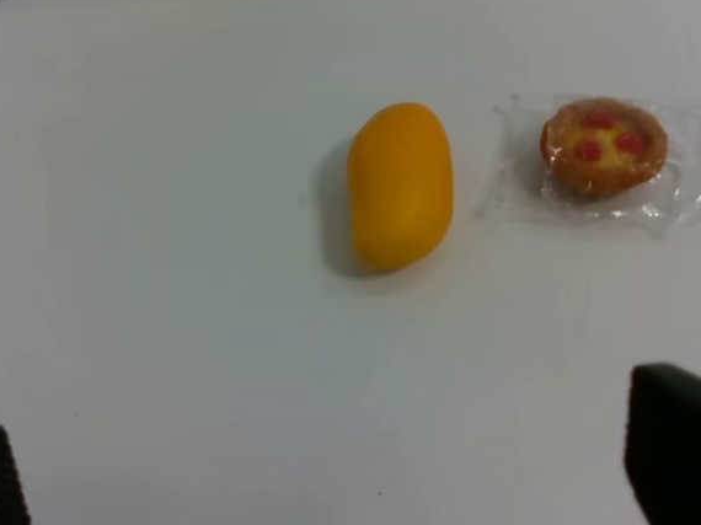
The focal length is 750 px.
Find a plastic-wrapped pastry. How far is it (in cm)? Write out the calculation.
Position in the image: (604, 146)
Edges: (549, 166), (658, 122)
Size in pixels = sqrt((658 - 549)^2 + (166 - 122)^2) = 118 px
Physical size: about 7.3 cm
Depth = focal length * physical size / size in pixels = 750 * 7.3 / 118 = 46.4 cm
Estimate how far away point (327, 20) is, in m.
0.633
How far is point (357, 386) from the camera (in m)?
0.409
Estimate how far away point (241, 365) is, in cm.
42.4
